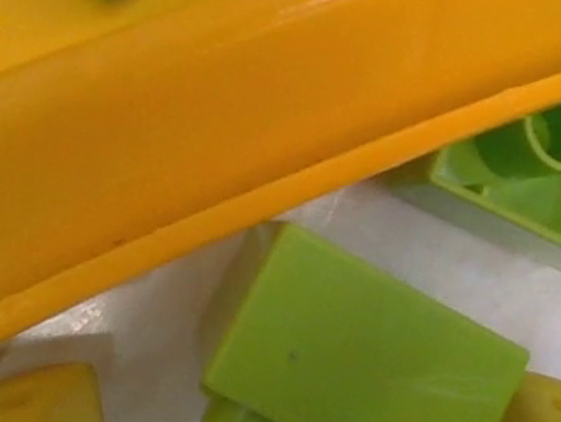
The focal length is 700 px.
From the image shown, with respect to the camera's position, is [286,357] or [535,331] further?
[535,331]

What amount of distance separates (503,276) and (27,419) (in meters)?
0.072

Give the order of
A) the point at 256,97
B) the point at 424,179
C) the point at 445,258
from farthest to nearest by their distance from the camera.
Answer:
1. the point at 445,258
2. the point at 424,179
3. the point at 256,97

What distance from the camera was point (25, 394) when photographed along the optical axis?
84 mm

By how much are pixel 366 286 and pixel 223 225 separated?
0.017 m

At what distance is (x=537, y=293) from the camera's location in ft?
0.364

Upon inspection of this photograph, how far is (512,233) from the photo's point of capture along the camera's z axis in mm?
94

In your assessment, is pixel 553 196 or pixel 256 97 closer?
pixel 256 97

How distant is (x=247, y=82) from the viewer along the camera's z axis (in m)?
0.061

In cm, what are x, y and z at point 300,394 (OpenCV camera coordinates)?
(0.2, 1.9, 7.5)

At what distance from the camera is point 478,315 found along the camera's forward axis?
110 millimetres

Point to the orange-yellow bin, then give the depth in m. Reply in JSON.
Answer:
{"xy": [263, 108], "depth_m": 0.063}

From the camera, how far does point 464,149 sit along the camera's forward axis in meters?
0.100

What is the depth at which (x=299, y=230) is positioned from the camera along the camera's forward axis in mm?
74

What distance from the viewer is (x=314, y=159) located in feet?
0.229

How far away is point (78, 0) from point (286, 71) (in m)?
0.049

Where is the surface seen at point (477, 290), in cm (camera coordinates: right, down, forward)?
(3.1, 1.2, 11.0)
